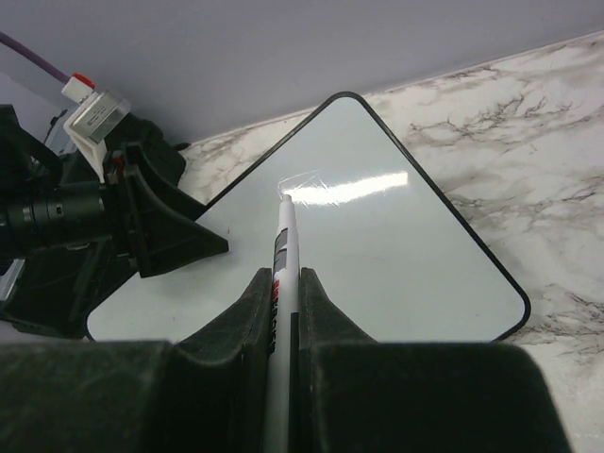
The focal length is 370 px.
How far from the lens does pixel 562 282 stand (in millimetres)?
381

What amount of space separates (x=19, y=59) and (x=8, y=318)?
0.468 meters

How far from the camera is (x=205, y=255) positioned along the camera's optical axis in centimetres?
36.6

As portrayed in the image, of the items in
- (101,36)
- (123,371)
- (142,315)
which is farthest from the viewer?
(101,36)

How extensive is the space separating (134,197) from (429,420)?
319 millimetres

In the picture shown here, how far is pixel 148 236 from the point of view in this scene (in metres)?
0.333

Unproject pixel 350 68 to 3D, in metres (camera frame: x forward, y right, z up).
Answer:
(0.594, 0.074, 0.258)

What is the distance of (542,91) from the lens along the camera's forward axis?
1.572ft

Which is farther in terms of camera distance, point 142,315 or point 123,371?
point 142,315

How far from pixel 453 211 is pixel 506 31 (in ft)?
1.080

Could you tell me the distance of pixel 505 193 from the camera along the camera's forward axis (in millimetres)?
447

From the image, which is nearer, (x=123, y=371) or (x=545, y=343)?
(x=123, y=371)

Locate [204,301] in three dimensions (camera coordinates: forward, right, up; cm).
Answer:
(41.7, -11.3, -8.2)

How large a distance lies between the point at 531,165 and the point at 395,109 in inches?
8.78

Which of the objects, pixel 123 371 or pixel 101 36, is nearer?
pixel 123 371

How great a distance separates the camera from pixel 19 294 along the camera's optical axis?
1.703 feet

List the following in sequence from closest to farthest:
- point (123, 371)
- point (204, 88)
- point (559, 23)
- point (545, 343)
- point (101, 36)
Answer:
point (123, 371) → point (545, 343) → point (559, 23) → point (101, 36) → point (204, 88)

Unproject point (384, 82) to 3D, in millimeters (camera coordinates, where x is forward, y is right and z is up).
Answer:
(611, 133, 242)

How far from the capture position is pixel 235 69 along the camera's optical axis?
626 mm

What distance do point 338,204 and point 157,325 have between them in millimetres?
260

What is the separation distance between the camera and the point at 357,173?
0.365 m

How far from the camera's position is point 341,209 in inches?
14.59

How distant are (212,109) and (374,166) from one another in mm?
480
